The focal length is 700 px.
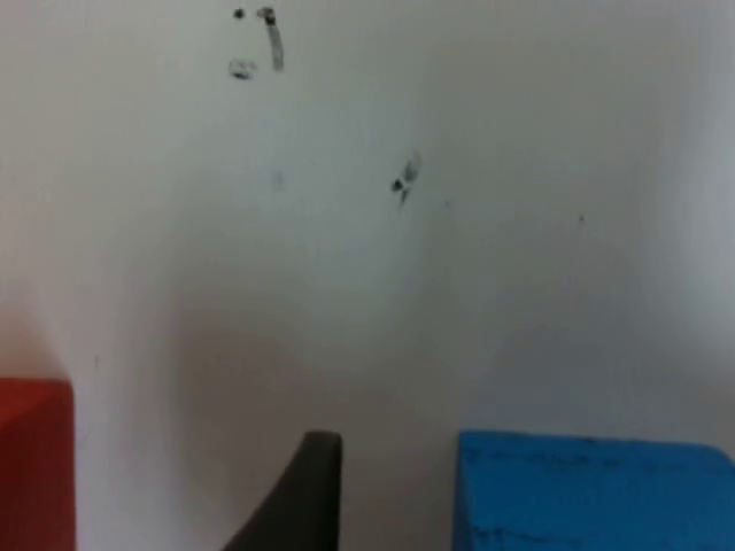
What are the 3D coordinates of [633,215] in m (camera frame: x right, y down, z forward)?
(0.050, -0.015, 0.131)

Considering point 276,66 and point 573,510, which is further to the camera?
point 276,66

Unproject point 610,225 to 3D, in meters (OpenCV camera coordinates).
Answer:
(0.046, -0.013, 0.132)

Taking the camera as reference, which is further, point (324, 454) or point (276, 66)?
point (276, 66)

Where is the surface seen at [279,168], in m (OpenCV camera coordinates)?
(-0.017, -0.025, 0.137)

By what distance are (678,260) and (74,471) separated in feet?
0.419

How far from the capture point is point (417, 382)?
14.0cm

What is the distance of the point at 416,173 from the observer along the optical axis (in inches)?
5.28

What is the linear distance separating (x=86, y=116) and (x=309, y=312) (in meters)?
0.058

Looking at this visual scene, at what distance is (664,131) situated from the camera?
0.422 ft

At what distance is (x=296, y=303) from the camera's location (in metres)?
0.140

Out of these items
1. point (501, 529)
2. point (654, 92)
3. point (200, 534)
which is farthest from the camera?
point (200, 534)

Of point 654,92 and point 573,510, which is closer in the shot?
point 573,510

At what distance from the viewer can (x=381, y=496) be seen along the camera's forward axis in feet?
0.474

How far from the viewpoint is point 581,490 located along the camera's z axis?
0.372 feet

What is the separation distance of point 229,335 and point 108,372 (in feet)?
0.089

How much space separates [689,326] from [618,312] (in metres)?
0.013

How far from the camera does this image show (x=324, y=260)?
138 mm

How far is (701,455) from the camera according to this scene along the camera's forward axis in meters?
0.131

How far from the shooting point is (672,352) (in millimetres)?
134

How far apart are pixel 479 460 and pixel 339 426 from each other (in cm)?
3.1

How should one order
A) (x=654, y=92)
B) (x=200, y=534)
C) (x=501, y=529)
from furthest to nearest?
(x=200, y=534), (x=654, y=92), (x=501, y=529)
